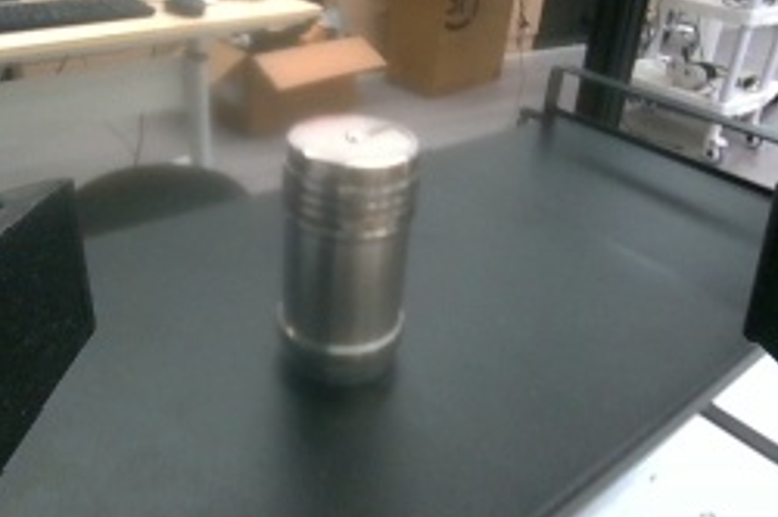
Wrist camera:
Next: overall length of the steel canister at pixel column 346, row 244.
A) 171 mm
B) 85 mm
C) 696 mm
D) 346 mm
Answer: B
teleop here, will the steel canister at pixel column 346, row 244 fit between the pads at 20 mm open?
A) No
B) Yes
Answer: A
